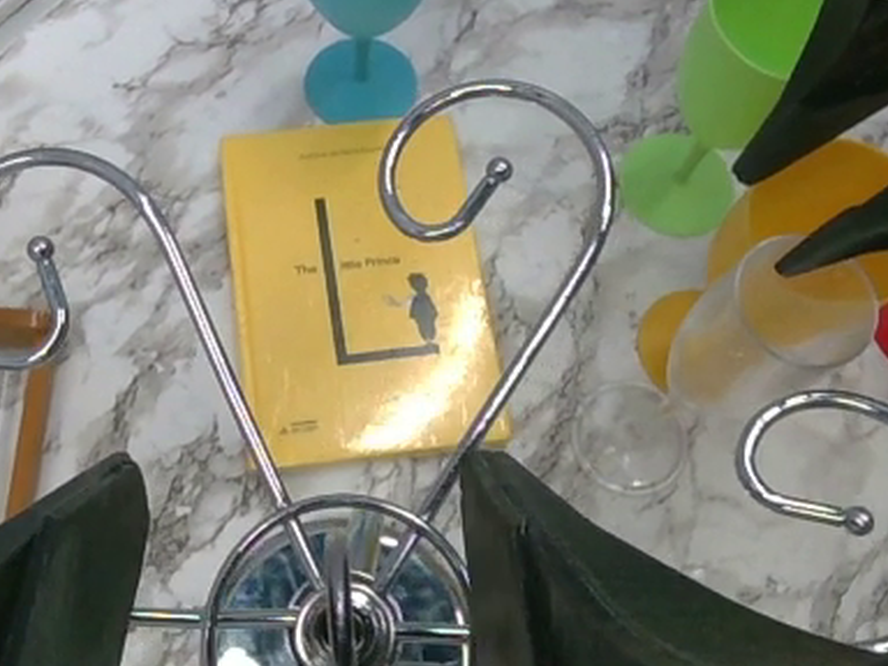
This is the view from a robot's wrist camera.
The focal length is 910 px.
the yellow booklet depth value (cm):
53.3
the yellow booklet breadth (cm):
14.6
